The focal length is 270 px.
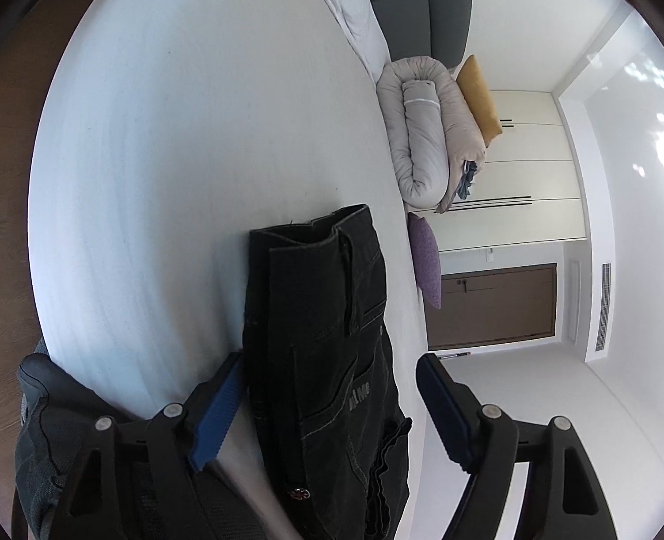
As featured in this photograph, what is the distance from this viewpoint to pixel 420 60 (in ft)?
3.046

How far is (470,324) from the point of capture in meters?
2.753

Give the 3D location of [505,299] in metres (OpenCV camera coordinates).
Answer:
(1.958, 0.303, 2.611)

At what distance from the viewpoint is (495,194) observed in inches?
83.77

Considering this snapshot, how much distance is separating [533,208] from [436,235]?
1.044 meters

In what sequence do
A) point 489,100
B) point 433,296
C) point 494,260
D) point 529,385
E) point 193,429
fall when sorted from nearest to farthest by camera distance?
1. point 193,429
2. point 489,100
3. point 433,296
4. point 529,385
5. point 494,260

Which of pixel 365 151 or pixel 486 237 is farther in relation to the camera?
pixel 486 237

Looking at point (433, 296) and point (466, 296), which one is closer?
point (433, 296)

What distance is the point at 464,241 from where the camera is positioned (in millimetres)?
2261

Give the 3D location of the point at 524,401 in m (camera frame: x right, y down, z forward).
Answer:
(1.637, 1.085, 1.674)

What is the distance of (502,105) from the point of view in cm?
200.1

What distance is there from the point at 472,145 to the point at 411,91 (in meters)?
0.347

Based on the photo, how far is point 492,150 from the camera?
209.3cm

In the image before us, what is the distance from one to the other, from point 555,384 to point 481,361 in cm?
93.3

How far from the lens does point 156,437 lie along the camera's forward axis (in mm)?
57

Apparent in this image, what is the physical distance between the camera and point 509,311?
2.602 m

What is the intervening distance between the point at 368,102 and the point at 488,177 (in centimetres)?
199.1
